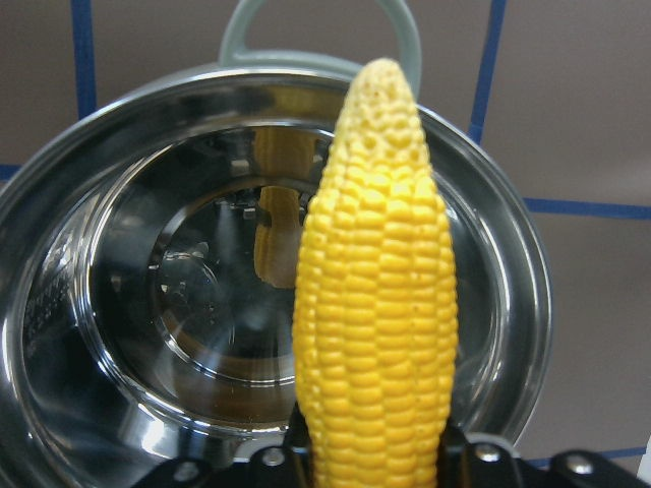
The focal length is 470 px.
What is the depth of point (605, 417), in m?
0.417
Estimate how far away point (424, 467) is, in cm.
11.9
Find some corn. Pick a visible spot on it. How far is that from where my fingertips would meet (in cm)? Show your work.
Where the fingertips would meet: pixel (364, 414), depth ≈ 16.0 cm
Corn: pixel (376, 305), depth ≈ 11.0 cm
Ahead = object depth − fingertip depth = 11.0 − 16.0 = -5.0 cm
Right of the fingertips ≈ -0.1 cm
Down from the fingertips ≈ -4.4 cm
Straight-line distance = √(ahead² + right² + down²) = √((-5.0)² + (-0.1)² + (-4.4)²) = 6.7 cm
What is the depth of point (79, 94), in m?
0.259
